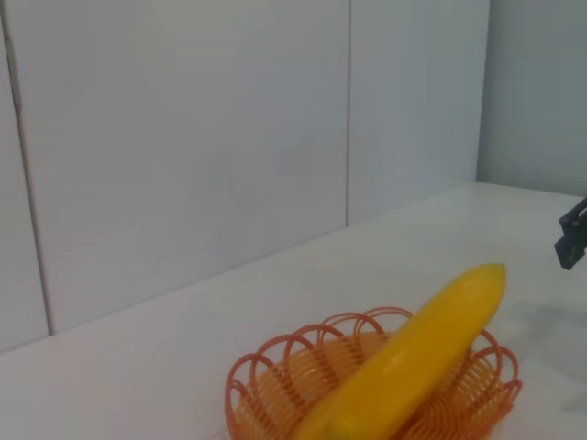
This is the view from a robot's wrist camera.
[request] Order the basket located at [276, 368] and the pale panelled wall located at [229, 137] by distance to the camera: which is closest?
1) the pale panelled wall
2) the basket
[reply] 2
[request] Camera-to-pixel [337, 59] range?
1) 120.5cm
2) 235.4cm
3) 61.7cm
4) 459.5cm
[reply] 3
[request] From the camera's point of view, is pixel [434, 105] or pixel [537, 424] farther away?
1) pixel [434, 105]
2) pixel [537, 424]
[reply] 1
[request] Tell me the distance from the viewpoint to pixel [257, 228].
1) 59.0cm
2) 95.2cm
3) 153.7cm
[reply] 1
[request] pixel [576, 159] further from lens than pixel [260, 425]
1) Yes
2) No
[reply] 1
